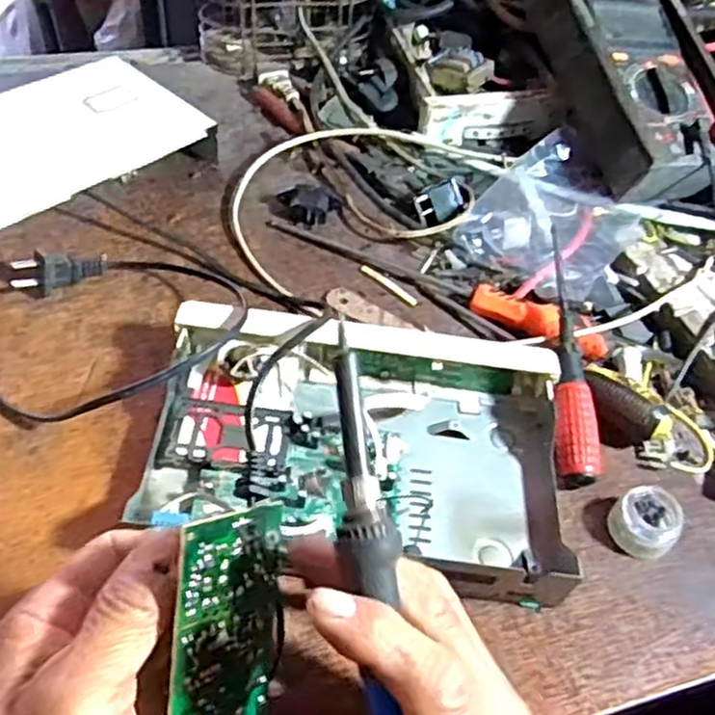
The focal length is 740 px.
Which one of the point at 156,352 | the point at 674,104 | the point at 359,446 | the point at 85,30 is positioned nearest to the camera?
the point at 359,446

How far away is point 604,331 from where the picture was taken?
47.4cm

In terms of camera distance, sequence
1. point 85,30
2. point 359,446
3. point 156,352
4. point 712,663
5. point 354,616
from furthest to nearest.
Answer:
point 85,30 → point 156,352 → point 712,663 → point 359,446 → point 354,616

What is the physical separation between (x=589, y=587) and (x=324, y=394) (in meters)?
0.177

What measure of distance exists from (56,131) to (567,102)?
398 mm

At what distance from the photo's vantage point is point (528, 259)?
504 mm

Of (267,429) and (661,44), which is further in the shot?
(661,44)

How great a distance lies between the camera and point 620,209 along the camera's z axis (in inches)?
21.67

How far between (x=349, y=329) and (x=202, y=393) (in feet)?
0.300

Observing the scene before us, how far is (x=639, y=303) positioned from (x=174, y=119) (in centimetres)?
35.9

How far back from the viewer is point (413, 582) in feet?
0.863

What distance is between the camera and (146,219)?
1.732 ft

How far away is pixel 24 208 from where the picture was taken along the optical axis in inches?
18.88

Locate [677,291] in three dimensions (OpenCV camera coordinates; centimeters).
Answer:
(21.5, -4.4, 49.9)

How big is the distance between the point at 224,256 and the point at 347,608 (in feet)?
1.087

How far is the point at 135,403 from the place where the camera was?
425mm

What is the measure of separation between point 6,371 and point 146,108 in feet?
0.772

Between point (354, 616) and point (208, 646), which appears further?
point (208, 646)

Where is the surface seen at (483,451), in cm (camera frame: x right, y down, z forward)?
(7.3, 5.5, 43.2)

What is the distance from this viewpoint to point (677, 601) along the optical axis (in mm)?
386

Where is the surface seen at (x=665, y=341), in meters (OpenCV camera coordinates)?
(0.203, -0.010, 0.490)

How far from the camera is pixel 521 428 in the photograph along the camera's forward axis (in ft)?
1.461

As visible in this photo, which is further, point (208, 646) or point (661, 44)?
point (661, 44)
